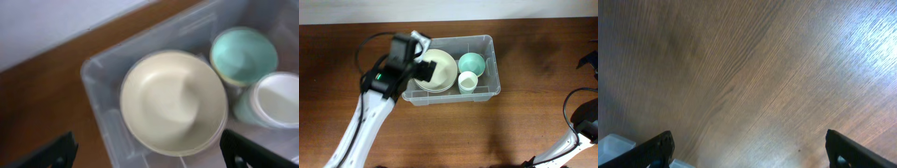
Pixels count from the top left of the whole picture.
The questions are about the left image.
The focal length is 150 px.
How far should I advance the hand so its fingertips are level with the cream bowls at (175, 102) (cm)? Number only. 21.6
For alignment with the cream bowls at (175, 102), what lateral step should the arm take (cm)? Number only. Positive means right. 5.7
